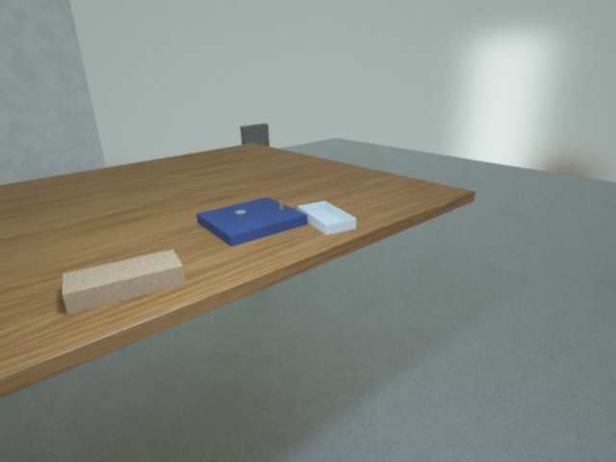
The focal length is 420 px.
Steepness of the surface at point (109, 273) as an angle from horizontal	0 degrees
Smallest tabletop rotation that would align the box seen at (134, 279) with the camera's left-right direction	29 degrees
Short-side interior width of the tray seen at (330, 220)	70 mm
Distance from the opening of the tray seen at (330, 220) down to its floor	21 mm
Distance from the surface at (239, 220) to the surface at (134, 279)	301 mm
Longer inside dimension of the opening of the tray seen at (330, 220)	140 mm
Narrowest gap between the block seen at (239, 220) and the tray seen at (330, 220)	7 mm
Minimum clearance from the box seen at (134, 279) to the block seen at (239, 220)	121 mm
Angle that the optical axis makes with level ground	22 degrees
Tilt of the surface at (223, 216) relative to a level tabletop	1 degree
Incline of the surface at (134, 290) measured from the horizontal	90 degrees
